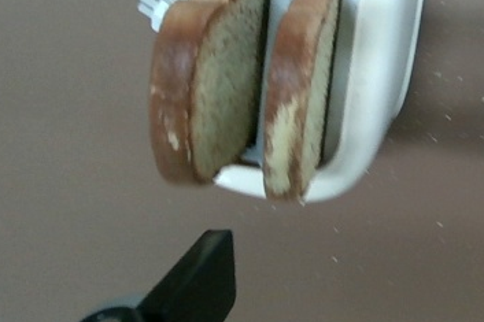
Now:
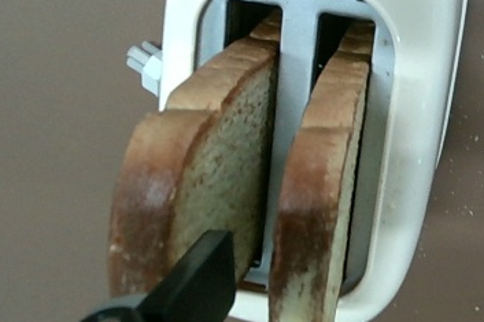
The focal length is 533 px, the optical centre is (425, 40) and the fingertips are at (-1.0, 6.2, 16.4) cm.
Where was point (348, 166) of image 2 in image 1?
[322, 39]
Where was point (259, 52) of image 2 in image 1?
out of view
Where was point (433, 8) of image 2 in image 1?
out of view
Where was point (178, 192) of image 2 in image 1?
[199, 52]
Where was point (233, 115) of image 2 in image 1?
[237, 13]
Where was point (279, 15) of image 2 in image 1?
out of view
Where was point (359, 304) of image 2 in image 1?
[334, 176]
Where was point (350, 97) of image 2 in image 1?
out of view
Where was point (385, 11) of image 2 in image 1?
out of view
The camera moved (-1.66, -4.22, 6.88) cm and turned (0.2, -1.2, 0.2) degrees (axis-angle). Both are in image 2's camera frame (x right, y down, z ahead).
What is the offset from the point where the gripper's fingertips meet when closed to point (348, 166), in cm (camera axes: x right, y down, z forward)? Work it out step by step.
In image 1: (322, 39)
Lens distortion: small
Without the rotation = (322, 39) rotated by (-0.2, 1.2, -0.2) degrees = (334, 41)
Shift in y = 41 - 166 = -125 px
Pixels from centre = 41 - 40 = 1 px
Depth = (focal length * move down - pixels from centre * move ahead) / shift = (533 * (-4.22) - 1 * 6.88) / (-125) = (-2249.26 - 6.88) / (-125) = -2256.14 / (-125) = 18.0 cm
Right of the camera = (x - centre x) * depth / focal length = (348 - 425) * 18.0 / 533 = -2.6 cm
Down from the camera = (y - centre y) * depth / focal length = (166 - 40) * 18.0 / 533 = 4.3 cm
Offset = (right, down, depth) - fingertips = (-2.6, 4.3, 18.0) - (-1.0, 6.2, 16.4) = (-1.6, -1.9, 1.6) cm
Would closing now pinch that exact spot? no
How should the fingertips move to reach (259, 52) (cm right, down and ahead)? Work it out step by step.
In image 1: out of view, so can't triangulate
Depth by eye ≈ 23.0 cm
Right of the camera = (x - centre x) * depth / focal length = (259 - 425) * 23.0 / 533 = -7.2 cm
Down from the camera = (y - centre y) * depth / focal length = (52 - 40) * 23.0 / 533 = 0.5 cm
Offset = (right, down, depth) - fingertips = (-7.2, 0.5, 23.0) - (-1.0, 6.2, 16.4) = (-6.2, -5.7, 6.6) cm
Would closing now pinch that exact spot? no
